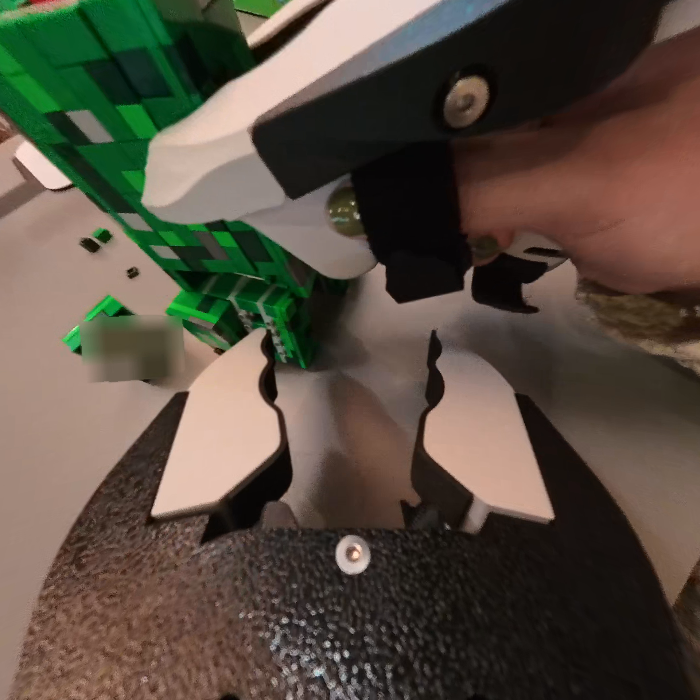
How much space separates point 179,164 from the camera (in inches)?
2.61

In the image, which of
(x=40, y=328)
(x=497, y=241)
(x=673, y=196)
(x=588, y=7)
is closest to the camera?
(x=588, y=7)

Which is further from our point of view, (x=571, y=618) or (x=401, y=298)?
(x=401, y=298)

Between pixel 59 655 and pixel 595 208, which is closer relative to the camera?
pixel 59 655

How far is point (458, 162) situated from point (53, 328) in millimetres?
304

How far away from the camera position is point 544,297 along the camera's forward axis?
6.74 inches

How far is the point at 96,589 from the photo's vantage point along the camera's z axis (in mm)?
48

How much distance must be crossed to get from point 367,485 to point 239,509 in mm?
92

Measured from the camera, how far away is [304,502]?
0.478ft

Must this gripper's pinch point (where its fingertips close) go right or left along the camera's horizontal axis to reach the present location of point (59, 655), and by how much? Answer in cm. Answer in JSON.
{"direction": "left", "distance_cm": 4.2}

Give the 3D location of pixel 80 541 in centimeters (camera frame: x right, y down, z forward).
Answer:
(-5.0, 3.5, 5.4)

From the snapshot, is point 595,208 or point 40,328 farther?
point 40,328

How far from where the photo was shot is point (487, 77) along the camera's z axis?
40 millimetres

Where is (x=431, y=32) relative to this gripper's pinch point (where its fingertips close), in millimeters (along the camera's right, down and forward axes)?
(10, -31, -107)

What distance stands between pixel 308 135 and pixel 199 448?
0.071m

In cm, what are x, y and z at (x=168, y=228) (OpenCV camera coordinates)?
(-6.6, -4.4, 10.7)

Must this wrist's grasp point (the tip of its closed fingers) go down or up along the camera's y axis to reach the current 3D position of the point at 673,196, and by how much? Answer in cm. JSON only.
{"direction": "up", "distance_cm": 2.2}

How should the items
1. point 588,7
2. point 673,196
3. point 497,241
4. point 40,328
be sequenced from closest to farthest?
point 588,7
point 673,196
point 497,241
point 40,328

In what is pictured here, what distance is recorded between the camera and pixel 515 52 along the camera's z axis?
37mm

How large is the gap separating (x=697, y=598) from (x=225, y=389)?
196mm

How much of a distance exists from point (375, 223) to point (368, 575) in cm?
7.2

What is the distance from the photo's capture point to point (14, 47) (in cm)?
6.3

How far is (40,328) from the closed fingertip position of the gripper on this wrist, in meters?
0.259

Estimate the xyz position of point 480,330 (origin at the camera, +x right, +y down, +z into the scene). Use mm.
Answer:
(75, -11, 169)

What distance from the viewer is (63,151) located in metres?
0.084

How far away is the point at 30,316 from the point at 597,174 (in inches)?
14.10

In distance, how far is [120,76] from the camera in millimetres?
64
